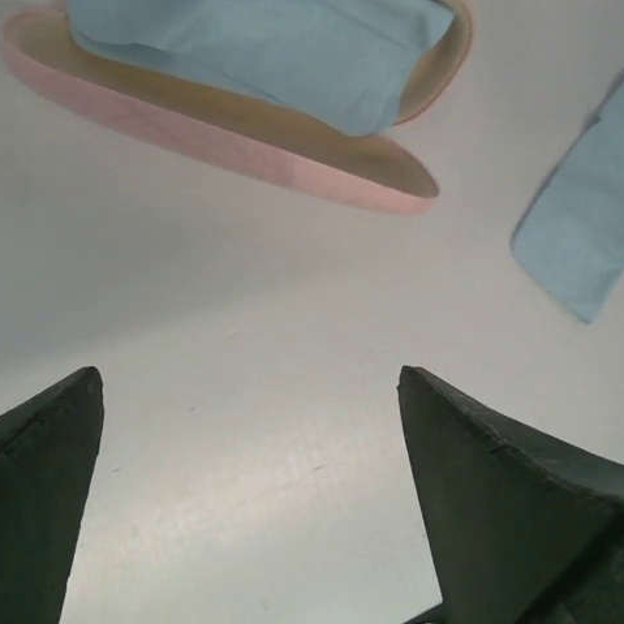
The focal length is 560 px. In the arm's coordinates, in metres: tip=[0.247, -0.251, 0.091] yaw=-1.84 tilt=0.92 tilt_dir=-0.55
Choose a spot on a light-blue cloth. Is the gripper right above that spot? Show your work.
Light-blue cloth: at (597, 212)
Where the gripper would land: (183, 356)
Gap right in the picture ≈ 0.218 m
Gap up in the picture ≈ 0.068 m
Picture right, in the arm's axes = (cos(yaw), sin(yaw)) = (cos(-1.84), sin(-1.84)) = (-0.266, -0.964)
Picture up, in the arm's axes = (-sin(yaw), cos(yaw)) = (0.964, -0.266)
Move = gap right × picture right + gap up × picture up = 0.218 × (-0.266, -0.964) + 0.068 × (0.964, -0.266) = (0.008, -0.228) m
New position = tip + move = (0.247, -0.251) + (0.008, -0.228) = (0.255, -0.479) m
Distance to move = √(0.008² + (-0.228)²) = 0.228 m
Lined up (within 0.02 m)? 0.228 ≥ 0.02, so no
